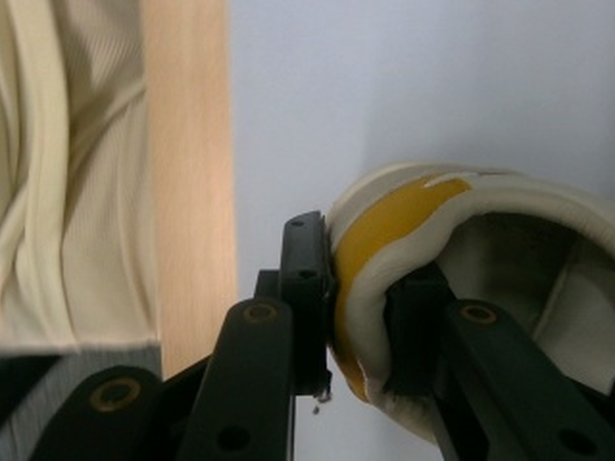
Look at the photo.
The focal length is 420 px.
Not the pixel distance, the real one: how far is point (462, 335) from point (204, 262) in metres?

0.12

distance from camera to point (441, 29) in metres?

0.14

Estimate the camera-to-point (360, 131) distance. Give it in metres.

0.15

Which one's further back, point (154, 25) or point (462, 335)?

point (154, 25)

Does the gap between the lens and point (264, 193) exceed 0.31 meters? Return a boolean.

false

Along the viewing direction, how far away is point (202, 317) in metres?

0.17

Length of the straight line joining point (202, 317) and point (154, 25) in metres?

0.11

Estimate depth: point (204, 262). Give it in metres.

0.17

